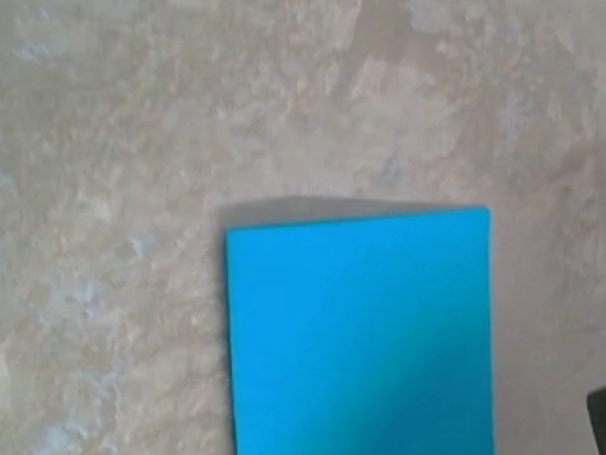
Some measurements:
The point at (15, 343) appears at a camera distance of 14.8 centimetres.
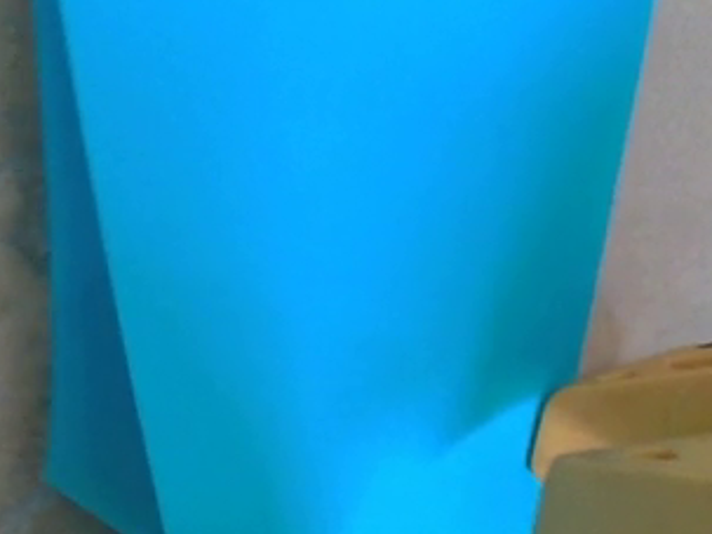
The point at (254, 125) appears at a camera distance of 9.5 centimetres.
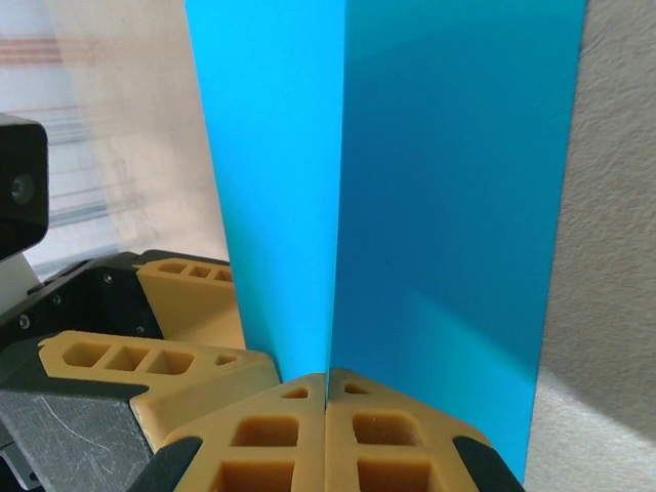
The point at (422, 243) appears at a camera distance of 8.3 centimetres.
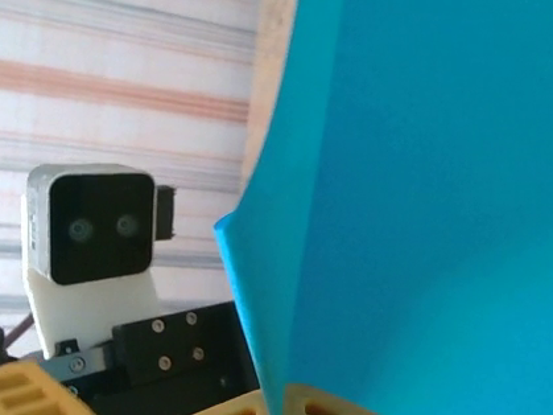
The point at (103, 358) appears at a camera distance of 19.5 centimetres.
